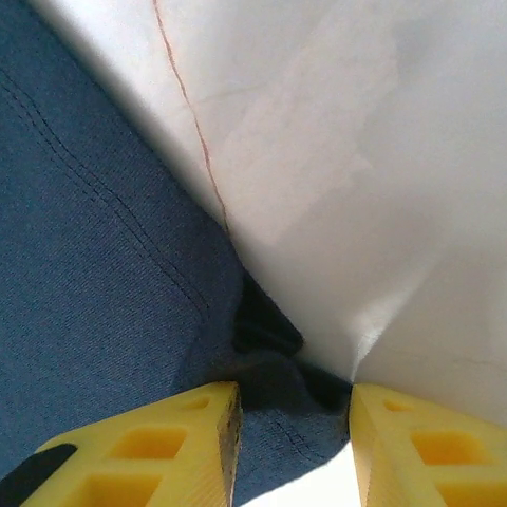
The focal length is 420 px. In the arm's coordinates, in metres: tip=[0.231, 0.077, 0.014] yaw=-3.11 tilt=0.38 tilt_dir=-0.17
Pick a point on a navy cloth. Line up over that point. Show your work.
Navy cloth: at (99, 282)
Spot straight below the gripper: (297, 401)
Error right in the image ~ -0.055 m
Error up in the image ~ 0.020 m
Image right, in the arm's axes = (cos(yaw), sin(yaw)) = (cos(-3.11), sin(-3.11)) = (-1.000, -0.032)
Image up, in the arm's axes = (-sin(yaw), cos(yaw)) = (0.032, -1.000)
Move = error right * image right + error up * image up = -0.055 * (-1.000, -0.032) + 0.020 * (0.032, -1.000) = (0.056, -0.018) m
Target = tip + move = (0.231, 0.077) + (0.056, -0.018) = (0.287, 0.059) m
Distance to move = sqrt(0.056**2 + (-0.018)**2) = 0.059 m
Lined up before moving (within 0.02 m)? 0.059 >= 0.02, so no
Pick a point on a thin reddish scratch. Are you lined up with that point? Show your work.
Thin reddish scratch: at (207, 163)
Spot straight below the gripper: (297, 401)
Error right in the image ~ -0.021 m
Error up in the image ~ 0.052 m
Image right, in the arm's axes = (cos(yaw), sin(yaw)) = (cos(-3.11), sin(-3.11)) = (-1.000, -0.032)
Image up, in the arm's axes = (-sin(yaw), cos(yaw)) = (0.032, -1.000)
Move = error right * image right + error up * image up = -0.021 * (-1.000, -0.032) + 0.052 * (0.032, -1.000) = (0.023, -0.051) m
Target = tip + move = (0.231, 0.077) + (0.023, -0.051) = (0.254, 0.026) m
Distance to move = sqrt(0.023**2 + (-0.051)**2) = 0.056 m
Lined up (within 0.02 m)? 0.056 >= 0.02, so no
